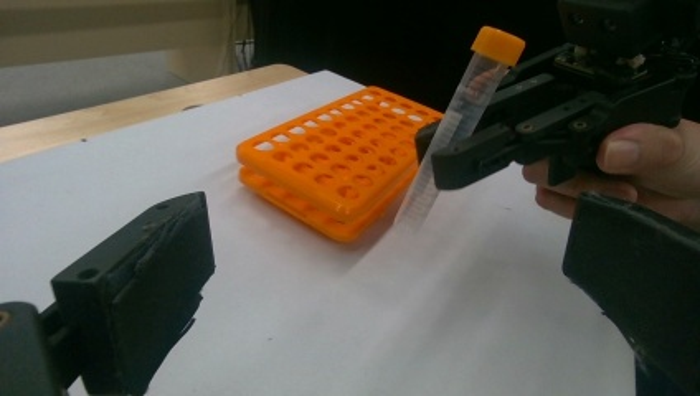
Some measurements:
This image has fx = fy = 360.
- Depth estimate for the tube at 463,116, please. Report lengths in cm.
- 17.1 centimetres
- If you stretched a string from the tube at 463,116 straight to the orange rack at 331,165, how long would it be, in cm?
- 15.1 centimetres
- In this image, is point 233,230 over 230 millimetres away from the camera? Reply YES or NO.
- YES
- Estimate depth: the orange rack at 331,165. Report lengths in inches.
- 12.0 inches
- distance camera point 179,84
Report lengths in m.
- 1.988 metres
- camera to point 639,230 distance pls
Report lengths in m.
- 0.073 metres
